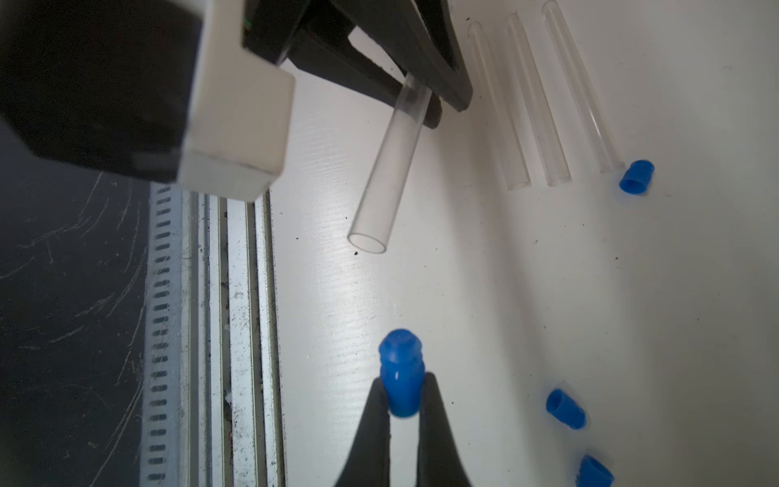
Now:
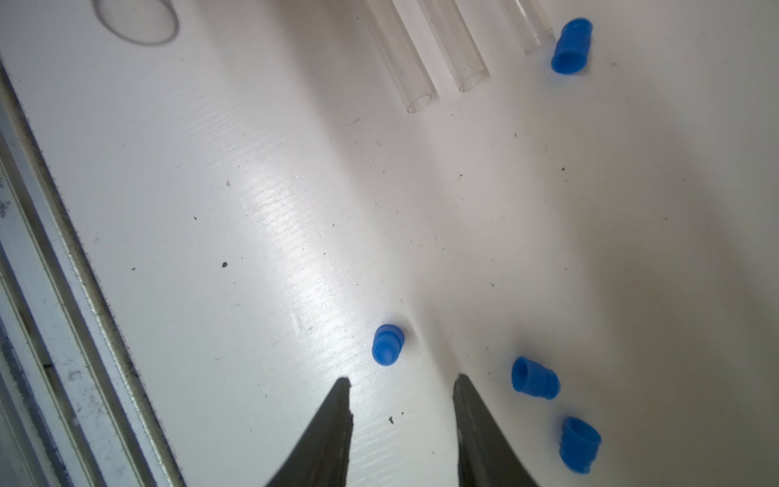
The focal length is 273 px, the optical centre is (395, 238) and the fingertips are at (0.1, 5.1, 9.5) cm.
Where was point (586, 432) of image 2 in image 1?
[602, 470]
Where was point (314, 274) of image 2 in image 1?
[414, 278]
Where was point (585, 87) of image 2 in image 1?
[641, 205]
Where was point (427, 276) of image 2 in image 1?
[495, 305]
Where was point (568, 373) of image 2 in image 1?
[597, 416]
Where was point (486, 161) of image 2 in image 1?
[558, 236]
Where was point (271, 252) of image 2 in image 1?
[388, 255]
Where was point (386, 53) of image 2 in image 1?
[501, 149]
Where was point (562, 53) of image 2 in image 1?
[629, 180]
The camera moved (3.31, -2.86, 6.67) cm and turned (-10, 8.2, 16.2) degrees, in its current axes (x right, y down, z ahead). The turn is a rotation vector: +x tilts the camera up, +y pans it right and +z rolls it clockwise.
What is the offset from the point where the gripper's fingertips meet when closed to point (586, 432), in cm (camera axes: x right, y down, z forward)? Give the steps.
Match in image 1: (602, 470)
Lens distortion: small
Without the rotation = (602, 470) rotated by (10, -8.2, -16.2) degrees = (569, 335)
Parallax in y = 335 − 432 = -97 px
Pixels from centre = 335 − 238 = 97 px
Depth = (focal length × move down − pixels from centre × move ahead) ÷ parallax = (273 × (-2.86) − 97 × 6.67) ÷ (-97) = (-780.78 − 646.99) ÷ (-97) = -1427.77 ÷ (-97) = 14.7 cm
Right of the camera ≈ 10.3 cm
Down from the camera ≈ 9.7 cm
From the fingertips = (right, down, depth) − fingertips = (10.3, 9.7, 14.7) − (0.1, 5.1, 9.5) = (10.2, 4.6, 5.2) cm
Between the fingers? no
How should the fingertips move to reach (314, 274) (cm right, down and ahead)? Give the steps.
Match in image 1: (414, 278)
Lens distortion: small
Without the rotation = (414, 278) rotated by (10, -8.2, -16.2) degrees = (379, 229)
Parallax in x = 379 − 314 = 65 px
Pixels from centre = 379 − 395 = -16 px
Depth = (focal length × move right − pixels from centre × move ahead) ÷ parallax = (273 × 3.31 − (-16) × 6.67) ÷ 65 = (903.63 − (-106.72)) ÷ 65 = 1010.35 ÷ 65 = 15.5 cm
Right of the camera = (x − centre x) × depth ÷ focal length = (314 − 395) × 15.5 ÷ 273 = -4.6 cm
Down from the camera = (y − centre y) × depth ÷ focal length = (274 − 238) × 15.5 ÷ 273 = 2.0 cm
From the fingertips = (right, down, depth) − fingertips = (-4.6, 2.0, 15.5) − (0.1, 5.1, 9.5) = (-4.7, -3.1, 6.0) cm
Between the fingers? no
